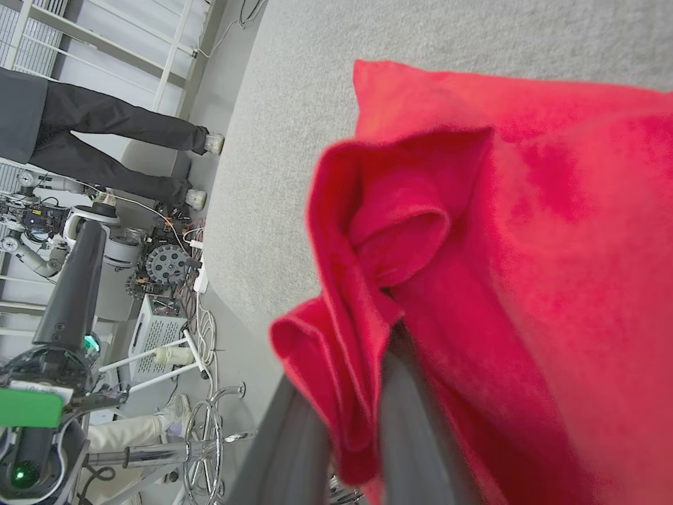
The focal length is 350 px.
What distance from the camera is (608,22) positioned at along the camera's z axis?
10.6 centimetres

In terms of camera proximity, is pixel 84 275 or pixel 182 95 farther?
pixel 182 95

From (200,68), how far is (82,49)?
29.75 inches

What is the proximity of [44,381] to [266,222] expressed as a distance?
7.12 inches

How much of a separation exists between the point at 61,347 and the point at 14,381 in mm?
31

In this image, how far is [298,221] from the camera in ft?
0.817

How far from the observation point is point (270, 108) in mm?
334

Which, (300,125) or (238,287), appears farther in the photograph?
(238,287)

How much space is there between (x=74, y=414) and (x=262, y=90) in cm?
32.5

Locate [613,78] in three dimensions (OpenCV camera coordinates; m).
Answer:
(0.087, -0.055, 0.103)

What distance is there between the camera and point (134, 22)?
2345mm

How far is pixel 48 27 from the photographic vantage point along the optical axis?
202.0cm

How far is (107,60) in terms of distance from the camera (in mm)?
2348

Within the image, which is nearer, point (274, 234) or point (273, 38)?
point (274, 234)

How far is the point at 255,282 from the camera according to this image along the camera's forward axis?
298 millimetres

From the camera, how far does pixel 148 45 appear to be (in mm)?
2443

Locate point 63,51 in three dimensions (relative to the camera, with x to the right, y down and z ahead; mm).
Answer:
(-1793, -1320, 2199)
